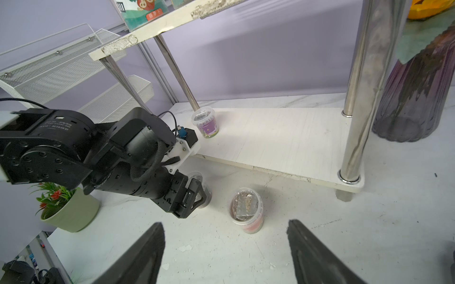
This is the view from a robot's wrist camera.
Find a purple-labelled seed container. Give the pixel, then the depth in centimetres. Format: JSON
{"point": [205, 121], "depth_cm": 42.8}

